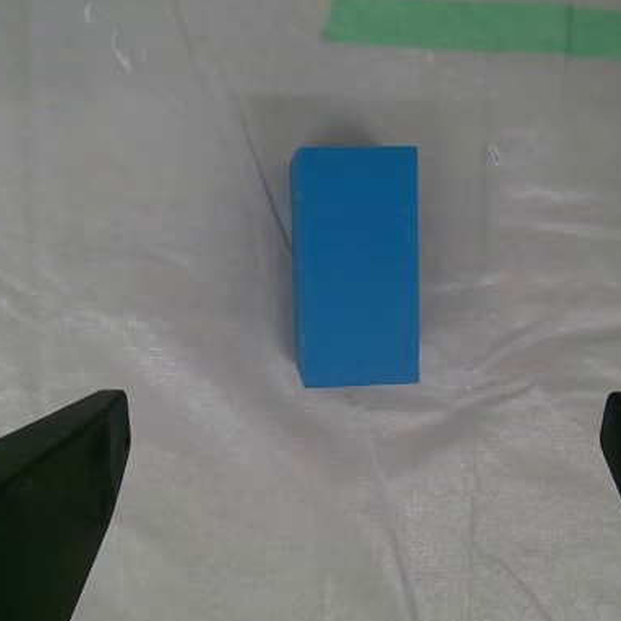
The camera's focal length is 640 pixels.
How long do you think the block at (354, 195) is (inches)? Approximately 3.1 in
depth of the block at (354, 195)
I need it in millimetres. Approximately 208 mm
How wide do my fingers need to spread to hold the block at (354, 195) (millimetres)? Approximately 41 mm
